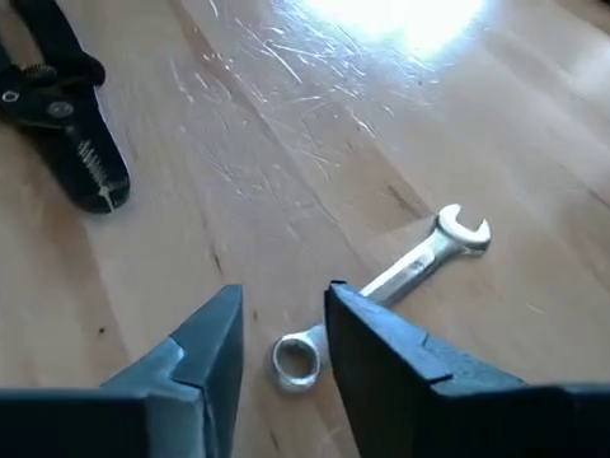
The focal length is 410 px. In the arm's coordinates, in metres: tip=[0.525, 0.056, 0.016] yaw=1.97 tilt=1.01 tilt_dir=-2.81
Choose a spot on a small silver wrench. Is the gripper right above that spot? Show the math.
Small silver wrench: pixel (393, 275)
Spot straight below the gripper: (274, 336)
Offset right in the picture ≈ 0.044 m
Offset up in the picture ≈ 0.026 m
Picture right, in the arm's axes = (cos(yaw), sin(yaw)) = (cos(1.97), sin(1.97)) = (-0.389, 0.921)
Picture up, in the arm's axes = (-sin(yaw), cos(yaw)) = (-0.921, -0.389)
Move = offset right * picture right + offset up * picture up = 0.044 * (-0.389, 0.921) + 0.026 * (-0.921, -0.389) = (-0.041, 0.030) m
New position = tip + move = (0.525, 0.056) + (-0.041, 0.030) = (0.484, 0.086) m
Length of the move = sqrt((-0.041)^2 + 0.030^2) = 0.051 m
Lined up (within 0.02 m)? 0.051 >= 0.02, so no
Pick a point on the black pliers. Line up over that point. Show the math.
Black pliers: pixel (59, 115)
Spot straight below the gripper: (274, 336)
Offset right in the picture ≈ -0.083 m
Offset up in the picture ≈ 0.078 m
Picture right, in the arm's axes = (cos(yaw), sin(yaw)) = (cos(1.97), sin(1.97)) = (-0.389, 0.921)
Picture up, in the arm's axes = (-sin(yaw), cos(yaw)) = (-0.921, -0.389)
Move = offset right * picture right + offset up * picture up = -0.083 * (-0.389, 0.921) + 0.078 * (-0.921, -0.389) = (-0.040, -0.107) m
New position = tip + move = (0.525, 0.056) + (-0.040, -0.107) = (0.485, -0.051) m
Length of the move = sqrt((-0.040)^2 + (-0.107)^2) = 0.114 m
Lined up already (within 0.02 m)? 0.114 >= 0.02, so no
